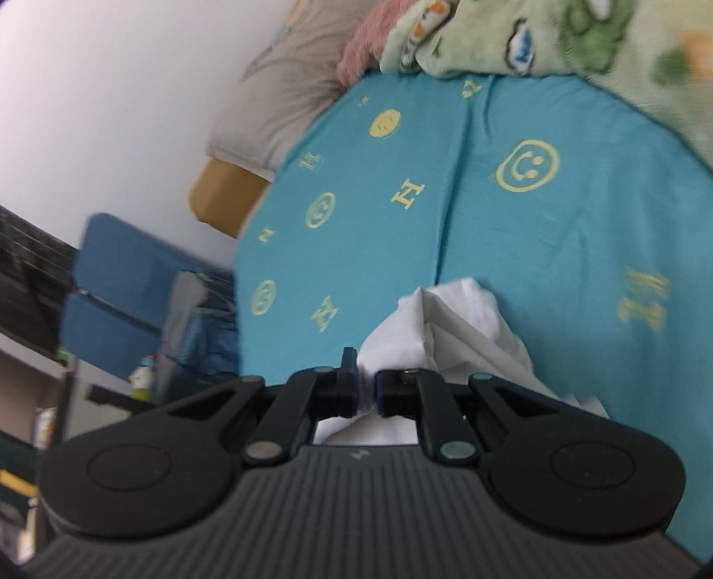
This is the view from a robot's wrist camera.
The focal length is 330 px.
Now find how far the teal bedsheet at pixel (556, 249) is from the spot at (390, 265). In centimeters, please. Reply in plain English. roughly 19.9 cm
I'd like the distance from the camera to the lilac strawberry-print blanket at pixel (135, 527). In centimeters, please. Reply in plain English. I'd need a view that shows the lilac strawberry-print blanket, and this one doesn't.
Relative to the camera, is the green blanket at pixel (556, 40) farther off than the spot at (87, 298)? No.
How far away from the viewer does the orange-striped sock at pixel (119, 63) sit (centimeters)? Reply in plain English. I'd need a view that shows the orange-striped sock, and this one doesn't.
